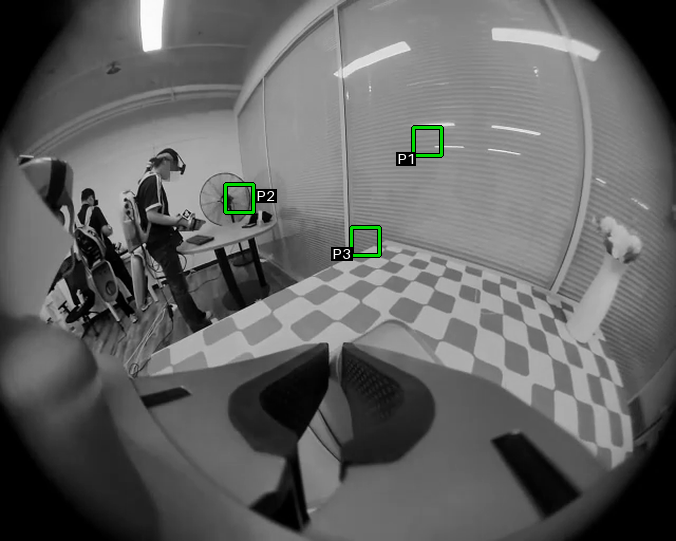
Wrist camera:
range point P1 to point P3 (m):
0.60
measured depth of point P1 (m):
0.50
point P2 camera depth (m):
2.06
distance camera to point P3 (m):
0.94
